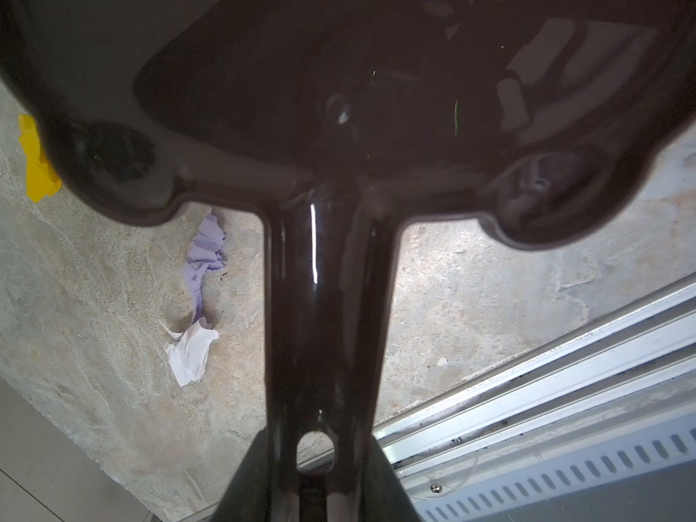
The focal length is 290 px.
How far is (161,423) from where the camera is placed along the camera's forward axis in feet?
0.983

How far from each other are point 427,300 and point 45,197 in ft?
1.088

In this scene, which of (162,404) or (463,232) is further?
(162,404)

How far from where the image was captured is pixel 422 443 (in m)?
0.269

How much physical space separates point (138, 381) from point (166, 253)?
6.11 inches

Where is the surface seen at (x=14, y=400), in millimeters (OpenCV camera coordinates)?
(-477, 185, 344)

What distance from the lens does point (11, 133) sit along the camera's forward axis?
20.8cm

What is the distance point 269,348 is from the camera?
0.228 ft

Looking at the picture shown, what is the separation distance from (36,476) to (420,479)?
0.497 meters

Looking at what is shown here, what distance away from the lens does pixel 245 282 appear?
0.764ft

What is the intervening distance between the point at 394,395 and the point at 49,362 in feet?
1.267

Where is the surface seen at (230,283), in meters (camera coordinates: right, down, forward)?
(-0.101, 0.018, 0.234)

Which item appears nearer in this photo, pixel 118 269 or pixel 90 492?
pixel 118 269

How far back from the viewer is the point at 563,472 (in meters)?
0.259

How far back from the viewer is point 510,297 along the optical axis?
0.721 ft

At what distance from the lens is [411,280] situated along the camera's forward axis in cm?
22.1

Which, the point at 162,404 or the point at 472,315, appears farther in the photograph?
the point at 162,404

